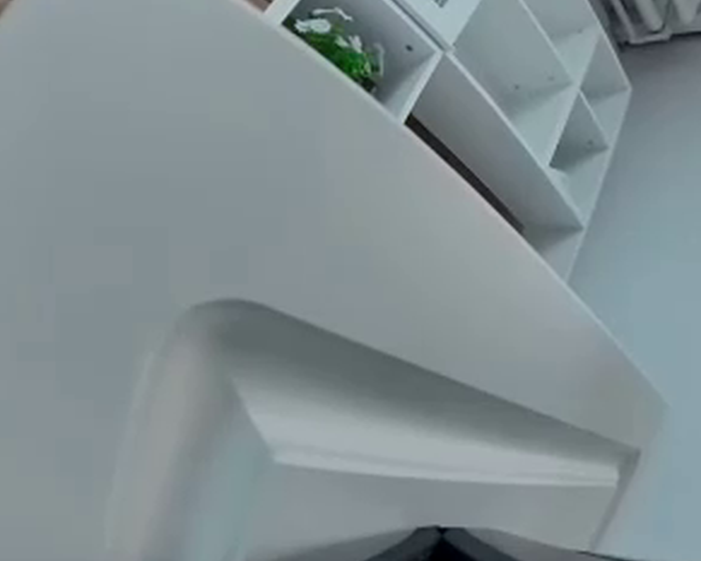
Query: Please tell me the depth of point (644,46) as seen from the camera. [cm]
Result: 143.2 centimeters.
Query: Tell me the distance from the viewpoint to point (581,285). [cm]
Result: 115.3 centimeters.
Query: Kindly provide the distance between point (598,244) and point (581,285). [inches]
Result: 7.2 inches.
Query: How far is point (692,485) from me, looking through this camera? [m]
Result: 0.606 meters.
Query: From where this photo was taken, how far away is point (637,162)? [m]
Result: 1.198 meters.
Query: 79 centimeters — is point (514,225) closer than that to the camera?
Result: No.
